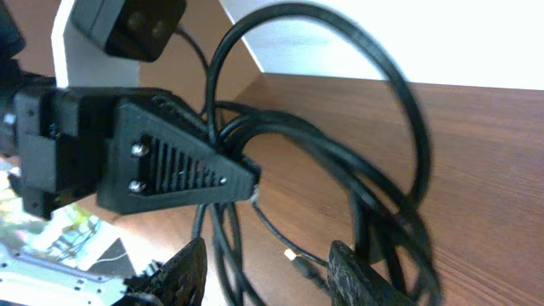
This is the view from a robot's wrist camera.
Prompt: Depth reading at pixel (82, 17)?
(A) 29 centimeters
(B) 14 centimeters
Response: (B) 14 centimeters

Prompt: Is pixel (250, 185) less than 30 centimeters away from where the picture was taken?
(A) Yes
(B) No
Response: (A) Yes

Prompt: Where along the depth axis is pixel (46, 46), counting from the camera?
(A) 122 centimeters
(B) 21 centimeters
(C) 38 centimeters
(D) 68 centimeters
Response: (D) 68 centimeters

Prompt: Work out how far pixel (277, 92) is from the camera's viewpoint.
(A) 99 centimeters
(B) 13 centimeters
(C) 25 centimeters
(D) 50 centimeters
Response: (A) 99 centimeters

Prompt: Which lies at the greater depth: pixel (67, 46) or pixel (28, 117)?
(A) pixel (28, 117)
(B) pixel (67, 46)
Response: (B) pixel (67, 46)

